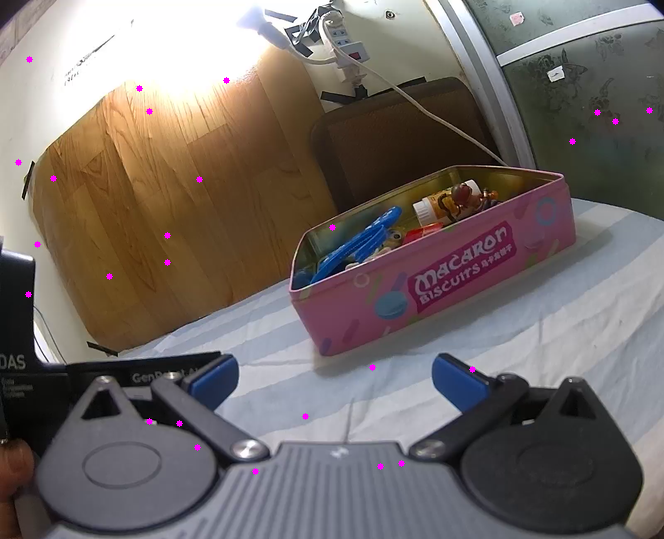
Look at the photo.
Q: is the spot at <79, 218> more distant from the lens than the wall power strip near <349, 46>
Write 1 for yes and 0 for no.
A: 1
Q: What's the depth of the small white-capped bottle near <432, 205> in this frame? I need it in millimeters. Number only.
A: 406
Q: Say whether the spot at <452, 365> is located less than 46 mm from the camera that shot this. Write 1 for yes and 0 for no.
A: 0
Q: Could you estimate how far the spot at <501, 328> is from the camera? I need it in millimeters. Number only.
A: 198
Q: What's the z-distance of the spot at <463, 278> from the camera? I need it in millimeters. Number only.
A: 247
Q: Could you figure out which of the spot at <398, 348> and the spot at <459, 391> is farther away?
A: spot at <398, 348>
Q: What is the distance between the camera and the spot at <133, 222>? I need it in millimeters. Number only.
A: 519
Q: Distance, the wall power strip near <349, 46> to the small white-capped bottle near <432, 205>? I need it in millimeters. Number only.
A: 327
